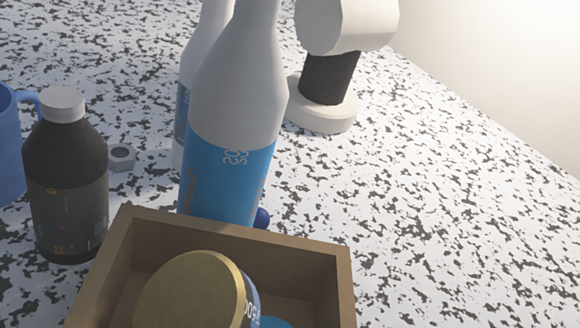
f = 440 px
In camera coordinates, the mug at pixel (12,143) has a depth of 405 mm.
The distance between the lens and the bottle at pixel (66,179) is 335 mm.
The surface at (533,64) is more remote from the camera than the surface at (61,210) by 416 mm.
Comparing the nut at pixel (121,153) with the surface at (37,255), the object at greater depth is the nut at pixel (121,153).
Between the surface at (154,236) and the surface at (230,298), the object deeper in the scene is the surface at (154,236).
